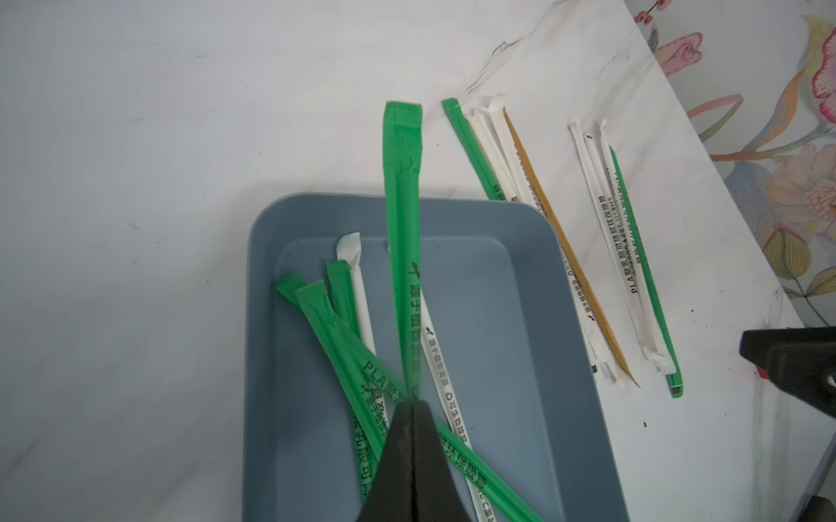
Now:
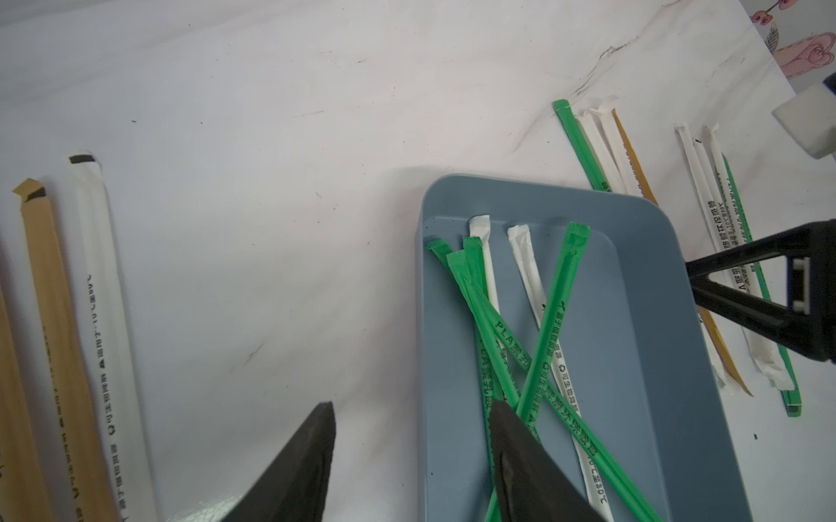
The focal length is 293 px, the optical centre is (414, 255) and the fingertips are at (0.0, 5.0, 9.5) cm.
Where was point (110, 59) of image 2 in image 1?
out of view
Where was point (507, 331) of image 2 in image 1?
[380, 370]
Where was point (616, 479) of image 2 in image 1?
[509, 506]
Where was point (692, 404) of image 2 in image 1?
[578, 412]
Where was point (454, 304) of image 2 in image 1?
[314, 348]
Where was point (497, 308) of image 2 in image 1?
[371, 343]
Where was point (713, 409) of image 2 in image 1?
[594, 412]
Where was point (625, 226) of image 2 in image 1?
[514, 232]
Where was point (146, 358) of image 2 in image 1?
out of view
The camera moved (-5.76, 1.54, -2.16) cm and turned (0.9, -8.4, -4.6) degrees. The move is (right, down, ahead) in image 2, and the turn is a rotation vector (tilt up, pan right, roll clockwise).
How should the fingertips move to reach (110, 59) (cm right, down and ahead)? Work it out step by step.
Same point in image 1: out of view, so can't triangulate
Estimated depth ≈ 18.4 cm
Right of the camera ≈ -19.2 cm
Down from the camera ≈ -11.6 cm
Offset = (right, down, depth) - fingertips = (-19.2, -11.6, 18.4) - (0.0, 5.0, 9.5) = (-19.2, -16.6, 8.9) cm
Would closing now pinch that exact spot? no
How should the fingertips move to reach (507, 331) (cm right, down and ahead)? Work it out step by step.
Same point in image 1: (380, 370)
Lens distortion: small
Without the rotation = (380, 370) rotated by (-0.9, 8.4, 4.6) degrees = (414, 373)
Shift in x = 414 - 507 = -93 px
Pixels from centre = 414 - 414 = 0 px
Depth = (focal length * move right - pixels from centre * move ahead) / shift = (293 * (-5.76) - 0 * (-2.16)) / (-93) = (-1687.68 - 0) / (-93) = -1687.68 / (-93) = 18.1 cm
Right of the camera ≈ 5.8 cm
Down from the camera ≈ 4.4 cm
Offset = (right, down, depth) - fingertips = (5.8, 4.4, 18.1) - (0.0, 5.0, 9.5) = (5.8, -0.6, 8.6) cm
Would closing now pinch that exact spot? no
